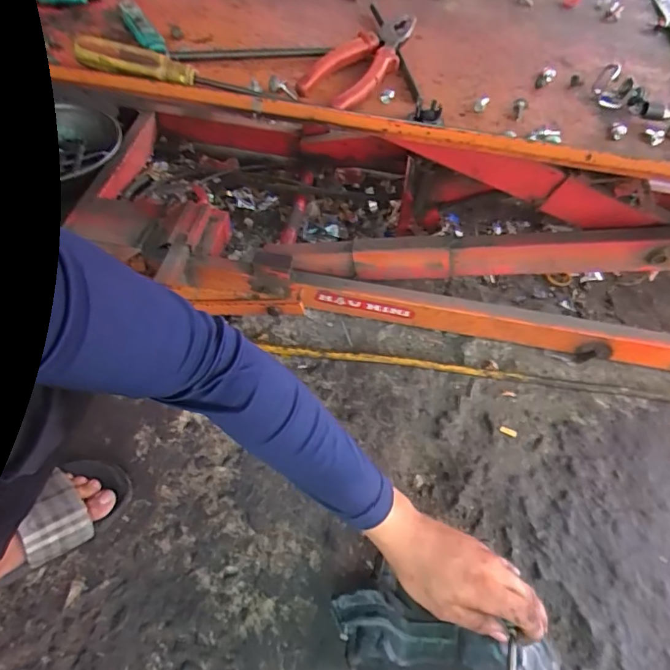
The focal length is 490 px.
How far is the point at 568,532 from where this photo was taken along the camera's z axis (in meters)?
0.684

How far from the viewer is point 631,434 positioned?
78.0 cm

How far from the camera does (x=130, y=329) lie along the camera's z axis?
0.338 meters

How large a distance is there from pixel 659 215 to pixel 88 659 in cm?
92.4

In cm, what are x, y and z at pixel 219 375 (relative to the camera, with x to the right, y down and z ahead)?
(-9.3, 3.3, 39.2)

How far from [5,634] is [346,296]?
0.624 meters

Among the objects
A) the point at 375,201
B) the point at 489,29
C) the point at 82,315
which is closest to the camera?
the point at 82,315

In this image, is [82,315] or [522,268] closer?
[82,315]

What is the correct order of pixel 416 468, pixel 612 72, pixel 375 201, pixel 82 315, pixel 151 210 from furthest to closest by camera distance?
pixel 375 201 > pixel 151 210 > pixel 416 468 > pixel 612 72 > pixel 82 315

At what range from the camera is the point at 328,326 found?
0.851 meters

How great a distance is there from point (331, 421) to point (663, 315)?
0.786 metres

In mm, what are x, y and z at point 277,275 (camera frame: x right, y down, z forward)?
(-93, -96, 787)

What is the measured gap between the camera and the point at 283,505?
0.676 m

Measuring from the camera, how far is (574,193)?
66.4 centimetres

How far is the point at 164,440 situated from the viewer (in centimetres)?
71.4

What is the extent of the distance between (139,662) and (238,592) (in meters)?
0.129

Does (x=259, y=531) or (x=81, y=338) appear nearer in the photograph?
(x=81, y=338)

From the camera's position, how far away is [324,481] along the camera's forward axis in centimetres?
42.8

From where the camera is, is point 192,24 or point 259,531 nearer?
point 192,24

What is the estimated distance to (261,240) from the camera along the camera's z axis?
0.940 metres

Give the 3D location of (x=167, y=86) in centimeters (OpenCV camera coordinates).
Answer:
(-15.9, -23.5, 46.1)

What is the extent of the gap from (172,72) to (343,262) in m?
0.400

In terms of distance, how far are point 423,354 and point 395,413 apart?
0.129 m
